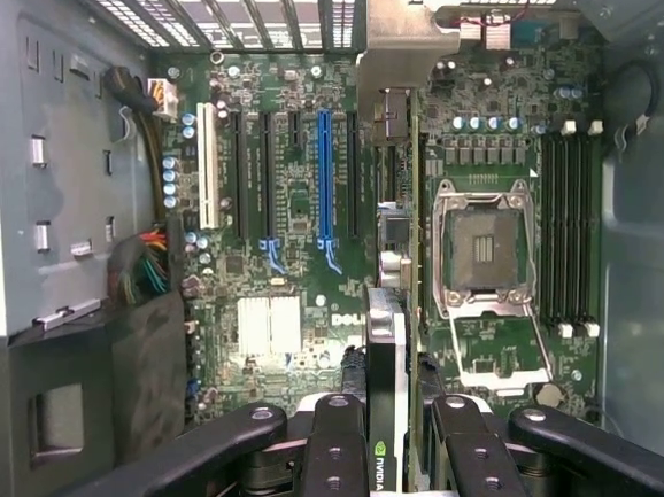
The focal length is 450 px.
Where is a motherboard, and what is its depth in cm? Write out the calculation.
Position in the image: (305, 212)
Edge pixels: (185, 230), (596, 223)
Size in the image = √((596 − 185)² + (230 − 223)²) = 411 px
Actual size ≈ 30.2 cm
Depth = focal length × actual size / size in the image = 450 × 30.2 / 411 = 33.1 cm
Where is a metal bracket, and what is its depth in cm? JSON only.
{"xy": [407, 43], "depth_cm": 12.0}
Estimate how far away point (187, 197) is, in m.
0.320
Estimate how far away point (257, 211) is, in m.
0.325
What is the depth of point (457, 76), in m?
0.327
